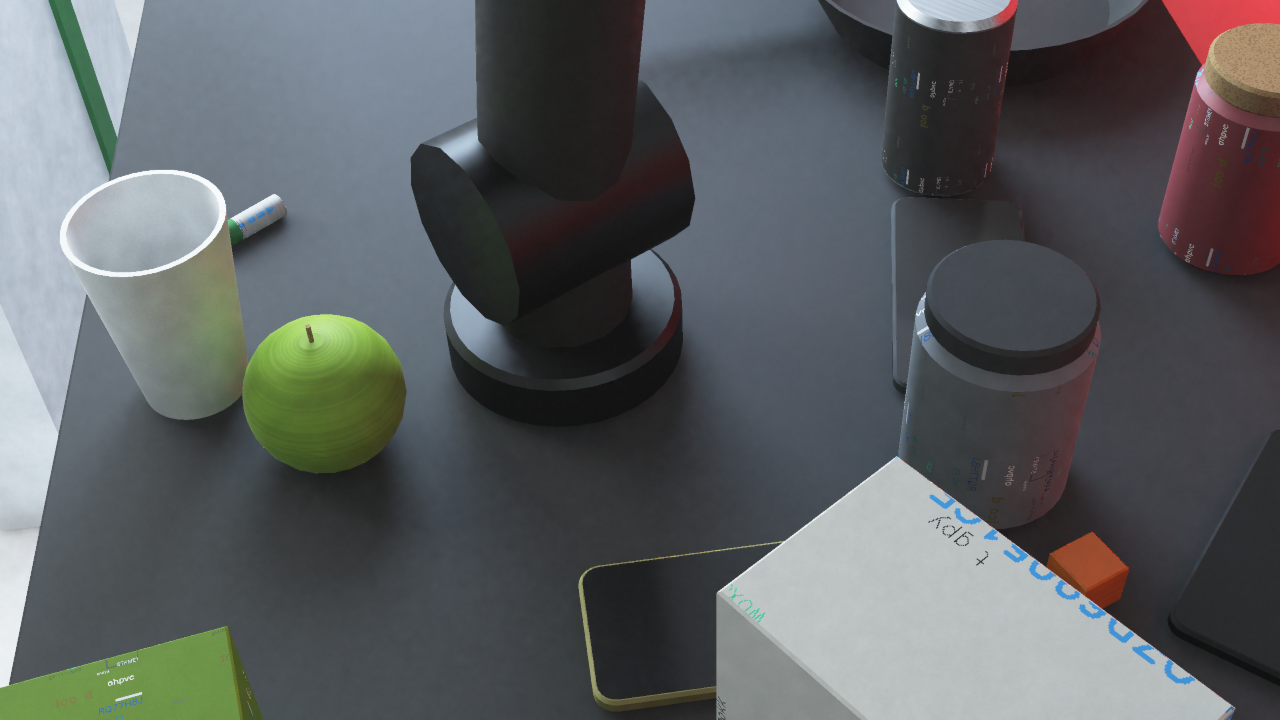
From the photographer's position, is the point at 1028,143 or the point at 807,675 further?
the point at 1028,143

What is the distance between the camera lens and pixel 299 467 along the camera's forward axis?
0.776 metres

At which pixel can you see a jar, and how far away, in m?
(1000, 377), 0.688 m

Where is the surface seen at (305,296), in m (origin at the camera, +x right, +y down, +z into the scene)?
(-0.189, -0.036, 0.895)

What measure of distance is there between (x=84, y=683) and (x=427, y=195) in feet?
1.113

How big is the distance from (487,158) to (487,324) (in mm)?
121

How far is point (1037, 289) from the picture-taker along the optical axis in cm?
70.3

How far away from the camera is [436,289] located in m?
0.896

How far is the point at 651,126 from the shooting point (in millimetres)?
756

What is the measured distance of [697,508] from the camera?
30.63 inches

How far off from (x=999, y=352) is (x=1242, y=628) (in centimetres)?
17.2

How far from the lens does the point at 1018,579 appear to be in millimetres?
369

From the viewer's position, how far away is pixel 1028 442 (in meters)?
0.712

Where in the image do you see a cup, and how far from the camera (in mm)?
[168, 304], 762 mm

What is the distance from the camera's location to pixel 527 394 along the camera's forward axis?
2.623ft

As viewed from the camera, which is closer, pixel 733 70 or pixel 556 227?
pixel 556 227

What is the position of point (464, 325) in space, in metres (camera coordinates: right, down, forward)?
(-0.091, -0.018, 0.824)

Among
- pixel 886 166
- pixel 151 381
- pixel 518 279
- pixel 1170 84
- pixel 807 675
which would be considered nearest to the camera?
pixel 807 675

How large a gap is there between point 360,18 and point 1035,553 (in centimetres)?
60.6
